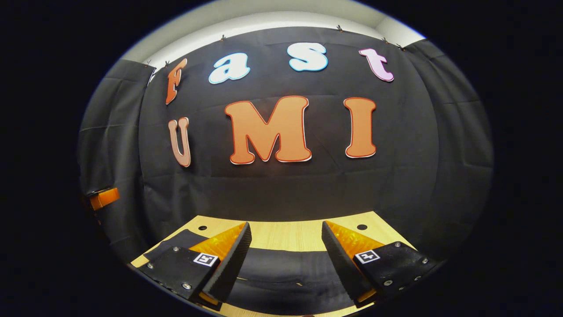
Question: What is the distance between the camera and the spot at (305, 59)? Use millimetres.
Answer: about 465 mm

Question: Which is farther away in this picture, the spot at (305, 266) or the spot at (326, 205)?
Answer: the spot at (326, 205)

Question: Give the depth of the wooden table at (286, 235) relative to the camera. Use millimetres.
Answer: about 547 mm

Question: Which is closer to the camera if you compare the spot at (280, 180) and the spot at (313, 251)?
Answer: the spot at (313, 251)

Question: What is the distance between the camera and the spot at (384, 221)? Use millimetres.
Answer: about 521 mm

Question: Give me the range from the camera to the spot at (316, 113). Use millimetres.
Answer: about 509 mm

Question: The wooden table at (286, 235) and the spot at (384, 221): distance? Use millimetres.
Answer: about 512 mm

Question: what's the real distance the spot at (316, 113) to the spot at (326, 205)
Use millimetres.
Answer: about 468 mm

